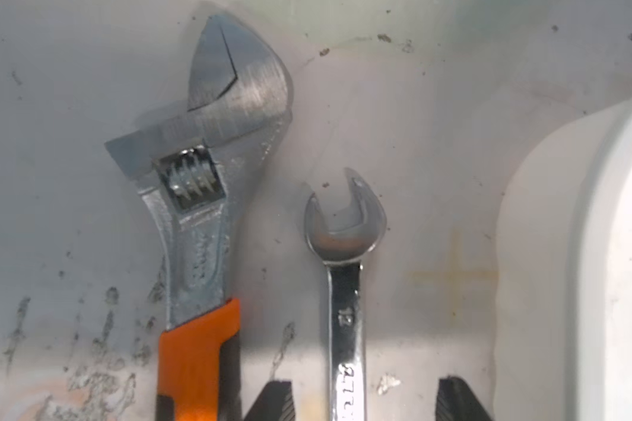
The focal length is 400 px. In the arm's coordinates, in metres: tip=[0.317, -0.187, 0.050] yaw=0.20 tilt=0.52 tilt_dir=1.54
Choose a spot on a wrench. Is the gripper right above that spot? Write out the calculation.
Wrench: pixel (346, 332)
Going straight down, the gripper lands at: (351, 324)
Gap right in the picture ≈ -0.002 m
Gap up in the picture ≈ -0.003 m
Picture right, in the arm's axes = (cos(yaw), sin(yaw)) = (cos(0.20), sin(0.20)) = (0.980, 0.199)
Picture up, in the arm's axes = (-sin(yaw), cos(yaw)) = (-0.199, 0.980)
Move = gap right * picture right + gap up * picture up = -0.002 * (0.980, 0.199) + (-0.003) * (-0.199, 0.980) = (-0.001, -0.003) m
New position = tip + move = (0.317, -0.187) + (-0.001, -0.003) = (0.316, -0.190) m
Length of the move = sqrt((-0.001)^2 + (-0.003)^2) = 0.003 m
Lined up (within 0.02 m)? 0.003 < 0.02, so yes
